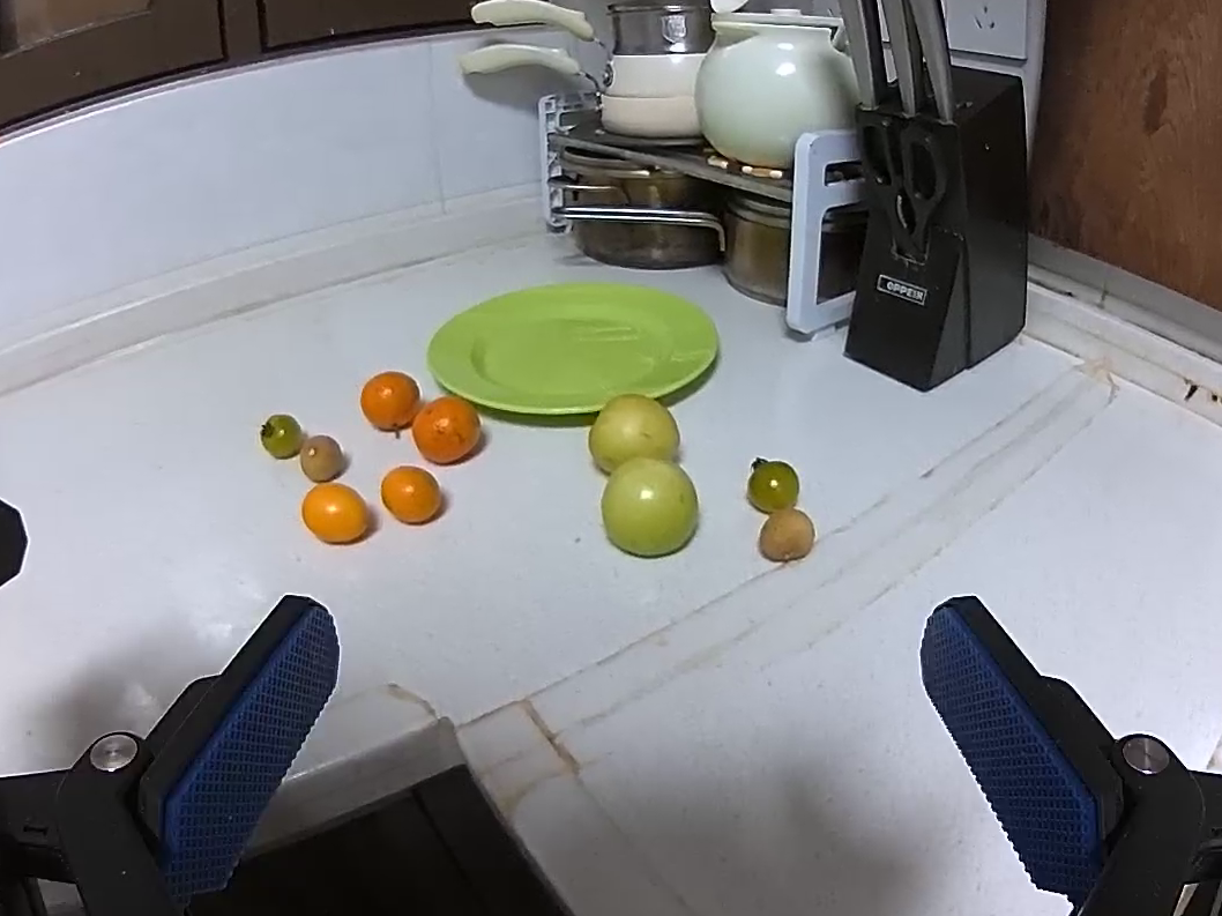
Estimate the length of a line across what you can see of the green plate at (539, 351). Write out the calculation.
True size ≈ 21.7 cm
Edges: (427, 357), (718, 340)
Apparent size = sqrt((718 - 427)^2 + (357 - 340)^2) = 291 px
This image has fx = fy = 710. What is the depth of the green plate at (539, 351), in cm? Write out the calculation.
Distance from the camera = focal length * true size / apparent size = 710 * 21.7 / 291 = 52.9 cm
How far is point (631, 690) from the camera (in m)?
0.28
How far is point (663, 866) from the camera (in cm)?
20.8
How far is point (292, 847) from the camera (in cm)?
23.6
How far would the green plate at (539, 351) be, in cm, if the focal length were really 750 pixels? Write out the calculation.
Distance from the camera = focal length * true size / apparent size = 750 * 21.7 / 291 = 55.9 cm
